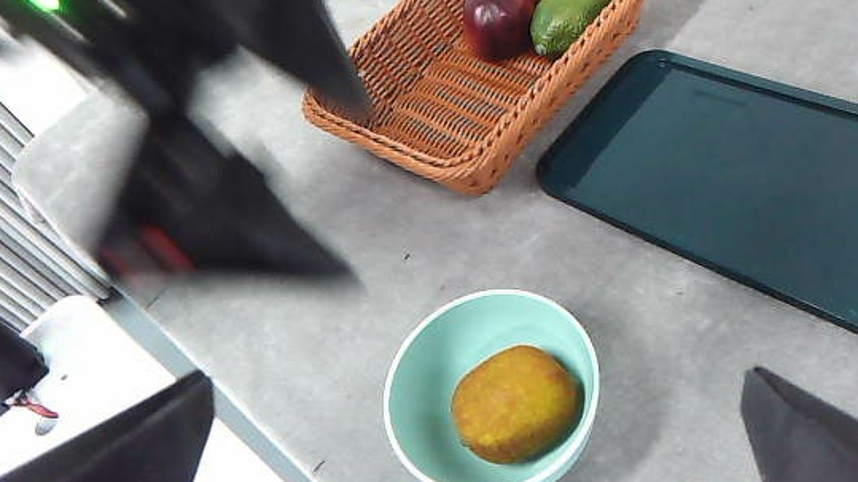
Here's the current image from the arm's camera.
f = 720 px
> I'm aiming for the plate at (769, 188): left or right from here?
right
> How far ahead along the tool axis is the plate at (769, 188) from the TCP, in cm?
34.7
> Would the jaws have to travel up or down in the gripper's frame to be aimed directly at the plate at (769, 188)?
down
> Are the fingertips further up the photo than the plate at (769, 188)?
no
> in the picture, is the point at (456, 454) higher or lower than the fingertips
lower
